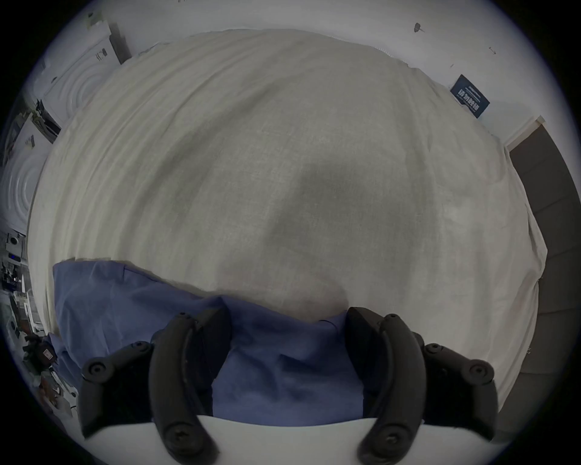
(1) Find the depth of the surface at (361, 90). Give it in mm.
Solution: 160 mm
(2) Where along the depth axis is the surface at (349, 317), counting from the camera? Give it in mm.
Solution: 99 mm
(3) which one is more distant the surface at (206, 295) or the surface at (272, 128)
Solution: the surface at (272, 128)
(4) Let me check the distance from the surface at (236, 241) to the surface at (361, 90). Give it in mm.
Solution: 234 mm
